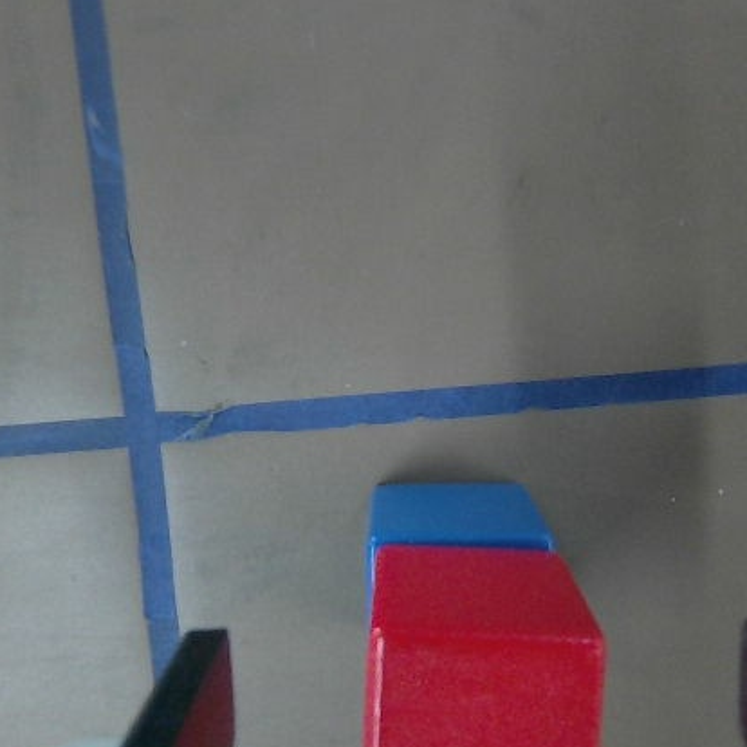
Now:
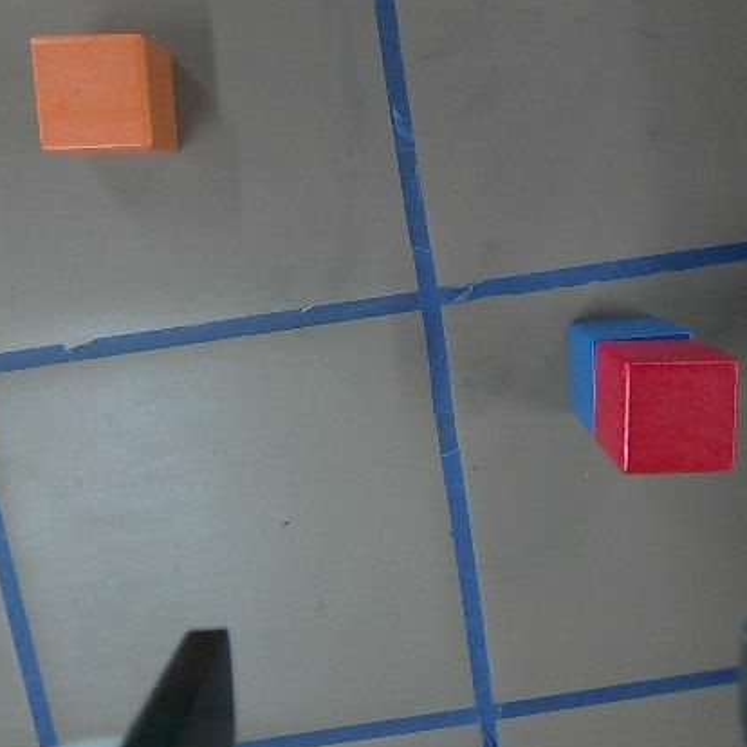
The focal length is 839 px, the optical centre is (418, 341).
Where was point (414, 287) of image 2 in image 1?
[116, 409]
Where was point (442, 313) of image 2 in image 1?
[164, 453]
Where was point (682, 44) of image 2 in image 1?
[579, 37]
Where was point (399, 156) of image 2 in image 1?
[97, 190]
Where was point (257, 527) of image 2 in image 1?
out of view
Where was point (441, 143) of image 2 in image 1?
[168, 174]
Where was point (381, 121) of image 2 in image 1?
[68, 131]
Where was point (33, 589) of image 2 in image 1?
out of view
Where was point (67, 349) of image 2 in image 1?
out of view
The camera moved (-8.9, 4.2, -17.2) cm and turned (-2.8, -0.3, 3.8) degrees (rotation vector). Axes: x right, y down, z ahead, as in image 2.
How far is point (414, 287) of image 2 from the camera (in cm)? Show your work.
Match in image 1: (116, 409)
Lens distortion: small
Without the rotation = (116, 409) rotated by (2.8, 0.3, -3.8) degrees = (126, 387)
Disparity in x = 126 - 414 = -288 px
Pixels from centre = 126 - 418 = -292 px
Depth = (focal length * move right - pixels from centre * move ahead) / disparity = (839 * (-8.9) - (-292) * (-17.2)) / (-288) = (-7467.1 - 5022.4) / (-288) = -12489.5 / (-288) = 43.4 cm
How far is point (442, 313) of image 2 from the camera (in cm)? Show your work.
Match in image 1: (164, 453)
Lens distortion: small
Without the rotation = (164, 453) rotated by (2.8, 0.3, -3.8) degrees = (177, 428)
Disparity in x = 177 - 442 = -265 px
Pixels from centre = 177 - 418 = -241 px
Depth = (focal length * move right - pixels from centre * move ahead) / disparity = (839 * (-8.9) - (-241) * (-17.2)) / (-265) = (-7467.1 - 4145.2) / (-265) = -11612.3 / (-265) = 43.8 cm
